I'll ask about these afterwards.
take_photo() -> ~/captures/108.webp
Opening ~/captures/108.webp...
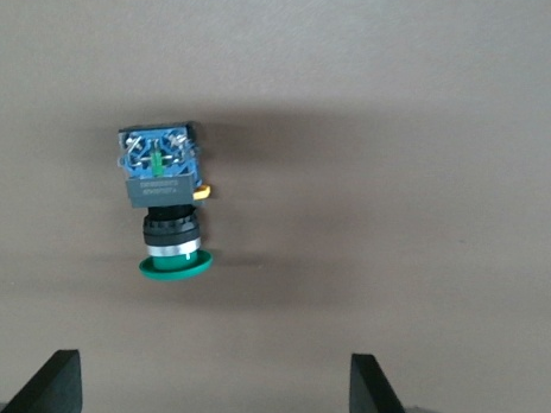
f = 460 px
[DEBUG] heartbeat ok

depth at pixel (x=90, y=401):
292 millimetres
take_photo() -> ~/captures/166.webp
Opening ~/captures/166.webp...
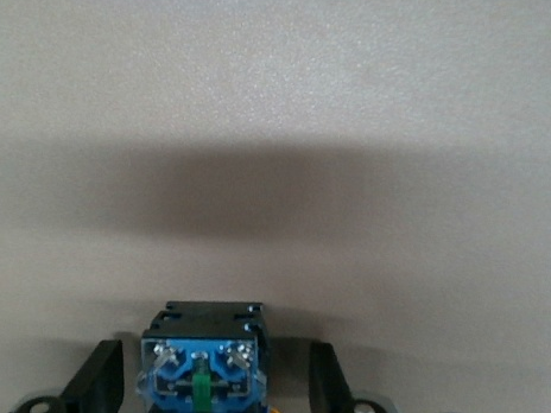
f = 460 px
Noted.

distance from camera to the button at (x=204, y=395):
130 millimetres
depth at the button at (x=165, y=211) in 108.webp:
230 millimetres
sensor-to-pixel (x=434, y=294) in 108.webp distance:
271 millimetres
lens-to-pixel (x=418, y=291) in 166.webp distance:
150 millimetres
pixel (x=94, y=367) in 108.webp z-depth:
284 millimetres
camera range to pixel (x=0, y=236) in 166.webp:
151 millimetres
